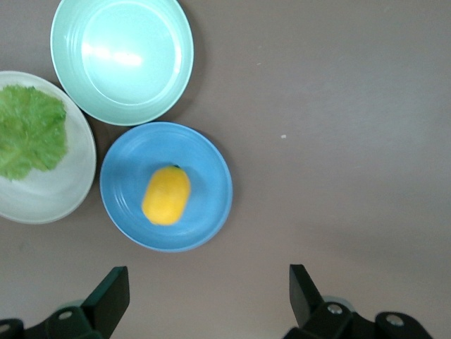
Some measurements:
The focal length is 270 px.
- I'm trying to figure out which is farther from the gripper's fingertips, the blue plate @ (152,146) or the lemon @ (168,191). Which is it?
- the blue plate
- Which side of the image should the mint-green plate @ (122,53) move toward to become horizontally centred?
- right
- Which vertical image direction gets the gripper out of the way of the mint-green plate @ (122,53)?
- down
